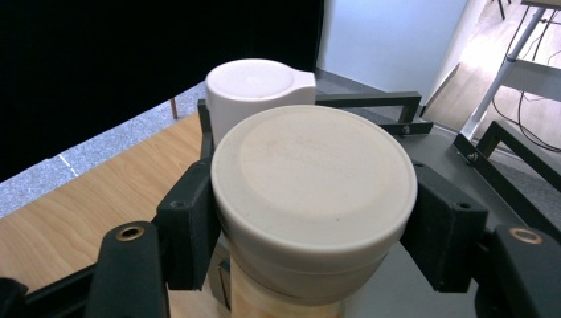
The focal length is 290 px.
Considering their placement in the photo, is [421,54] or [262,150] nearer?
[262,150]

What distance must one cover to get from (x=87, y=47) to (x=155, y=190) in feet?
2.857

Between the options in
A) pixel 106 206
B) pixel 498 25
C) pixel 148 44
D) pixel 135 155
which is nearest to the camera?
pixel 106 206

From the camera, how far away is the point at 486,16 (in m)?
2.990

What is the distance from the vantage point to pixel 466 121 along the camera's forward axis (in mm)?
1656

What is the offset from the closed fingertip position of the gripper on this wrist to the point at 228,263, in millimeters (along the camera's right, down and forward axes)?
(-50, 76, 115)

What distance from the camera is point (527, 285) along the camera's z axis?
0.161 ft

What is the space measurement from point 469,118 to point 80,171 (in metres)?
2.062

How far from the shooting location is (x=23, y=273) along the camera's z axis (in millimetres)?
347

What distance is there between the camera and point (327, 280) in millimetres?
60

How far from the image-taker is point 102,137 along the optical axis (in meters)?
1.516

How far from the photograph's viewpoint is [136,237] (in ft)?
0.208

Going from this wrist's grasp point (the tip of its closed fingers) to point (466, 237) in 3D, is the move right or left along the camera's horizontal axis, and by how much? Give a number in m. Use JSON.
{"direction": "right", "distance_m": 0.035}

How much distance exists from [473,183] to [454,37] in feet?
4.642

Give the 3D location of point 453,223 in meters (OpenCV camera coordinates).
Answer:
(0.040, 0.015, 0.066)

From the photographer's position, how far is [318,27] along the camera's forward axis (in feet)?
4.364

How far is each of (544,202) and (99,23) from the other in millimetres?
1940

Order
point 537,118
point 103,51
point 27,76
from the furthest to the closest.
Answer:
point 537,118 > point 103,51 > point 27,76

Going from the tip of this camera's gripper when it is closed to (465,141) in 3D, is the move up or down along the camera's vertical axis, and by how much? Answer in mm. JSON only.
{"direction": "up", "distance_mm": 26}

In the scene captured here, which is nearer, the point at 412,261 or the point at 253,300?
the point at 253,300

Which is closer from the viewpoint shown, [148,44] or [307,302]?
[307,302]

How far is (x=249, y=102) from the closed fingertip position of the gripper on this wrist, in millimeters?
69

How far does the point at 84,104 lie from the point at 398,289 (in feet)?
4.103

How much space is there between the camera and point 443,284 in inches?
2.80

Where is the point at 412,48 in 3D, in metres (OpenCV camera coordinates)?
(0.693, -0.575, 1.497)

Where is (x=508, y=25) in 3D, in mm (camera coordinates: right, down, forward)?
(2253, -1303, 2811)

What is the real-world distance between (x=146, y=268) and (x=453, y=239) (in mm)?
68
